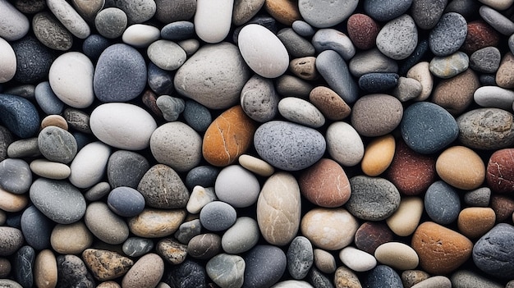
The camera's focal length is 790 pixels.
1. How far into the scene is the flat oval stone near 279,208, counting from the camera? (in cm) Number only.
56.0
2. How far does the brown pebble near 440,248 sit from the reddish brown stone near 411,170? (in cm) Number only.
5.9
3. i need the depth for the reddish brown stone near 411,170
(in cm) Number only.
56.7
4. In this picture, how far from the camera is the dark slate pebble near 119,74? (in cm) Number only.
56.4
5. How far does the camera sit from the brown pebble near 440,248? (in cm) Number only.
55.3
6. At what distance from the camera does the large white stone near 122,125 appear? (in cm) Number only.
56.2
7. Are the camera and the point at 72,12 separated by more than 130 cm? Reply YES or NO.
NO
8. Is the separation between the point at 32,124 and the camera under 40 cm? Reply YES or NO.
NO
